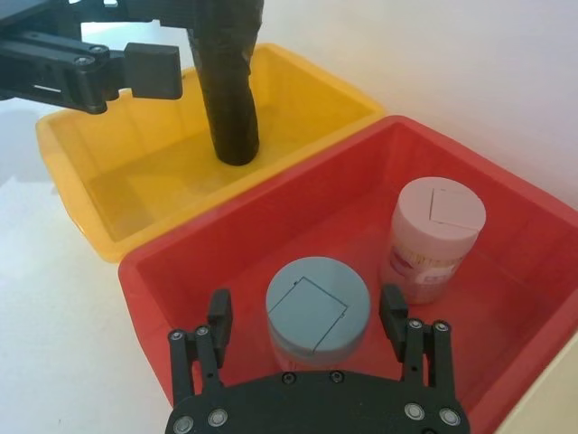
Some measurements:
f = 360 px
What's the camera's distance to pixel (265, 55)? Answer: approx. 37.8 cm
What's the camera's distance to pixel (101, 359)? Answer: approx. 24.3 cm
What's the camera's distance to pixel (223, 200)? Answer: approx. 22.9 cm
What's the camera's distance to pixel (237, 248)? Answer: approx. 24.9 cm
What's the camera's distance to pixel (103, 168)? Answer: approx. 34.0 cm
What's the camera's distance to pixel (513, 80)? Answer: approx. 27.8 cm
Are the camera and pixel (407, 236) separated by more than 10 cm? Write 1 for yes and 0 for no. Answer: 1
